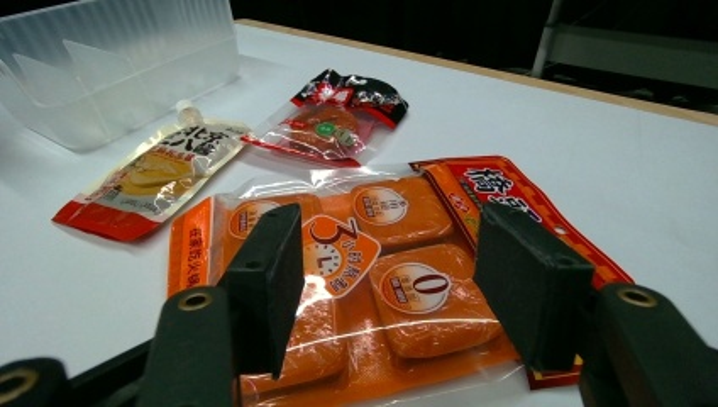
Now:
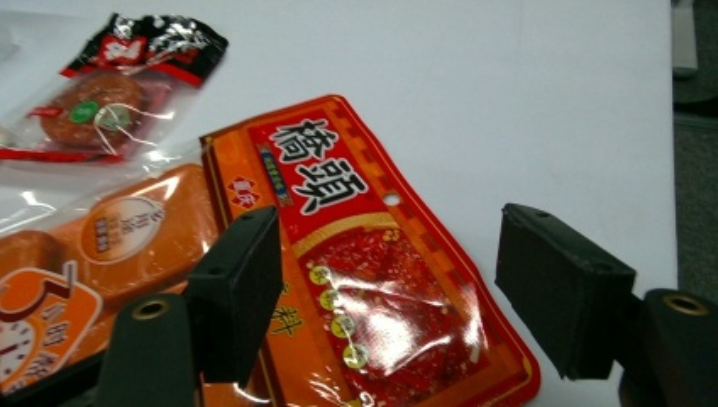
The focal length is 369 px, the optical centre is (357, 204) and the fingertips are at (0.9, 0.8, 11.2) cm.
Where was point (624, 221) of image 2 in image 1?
out of view
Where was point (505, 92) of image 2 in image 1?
[634, 178]
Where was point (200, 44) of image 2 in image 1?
[395, 102]
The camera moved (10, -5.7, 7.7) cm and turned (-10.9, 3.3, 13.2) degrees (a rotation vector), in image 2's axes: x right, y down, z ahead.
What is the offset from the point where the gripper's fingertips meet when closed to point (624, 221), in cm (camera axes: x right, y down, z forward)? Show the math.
Match in image 1: out of view, so can't triangulate
Estimated depth ≈ 14.8 cm
Right of the camera = (x - centre x) * depth / focal length = (624 - 357) * 14.8 / 369 = 10.7 cm
Down from the camera = (y - centre y) * depth / focal length = (221 - 204) * 14.8 / 369 = 0.7 cm
Offset = (right, down, depth) - fingertips = (10.7, 0.7, 14.8) - (0.9, 0.8, 11.2) = (9.8, -0.1, 3.6) cm
Between the fingers? no
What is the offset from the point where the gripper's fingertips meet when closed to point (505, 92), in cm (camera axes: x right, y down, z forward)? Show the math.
Match in image 1: (634, 178)
Lens distortion: small
With the camera's turn undone = (634, 178) rotated by (10.9, -3.3, -13.2) degrees = (593, 47)
Shift in x = 593 - 505 = 88 px
Pixels from centre = 593 - 357 = 236 px
Depth = (focal length * move right - pixels from centre * move ahead) / shift = (369 * 10 - 236 * 7.7) / 88 = (3690 - 1817.2) / 88 = 1872.8 / 88 = 21.3 cm
Right of the camera = (x - centre x) * depth / focal length = (505 - 357) * 21.3 / 369 = 8.5 cm
Down from the camera = (y - centre y) * depth / focal length = (92 - 204) * 21.3 / 369 = -6.5 cm
Offset = (right, down, depth) - fingertips = (8.5, -6.5, 21.3) - (0.9, 0.8, 11.2) = (7.6, -7.3, 10.1) cm
Between the fingers? no
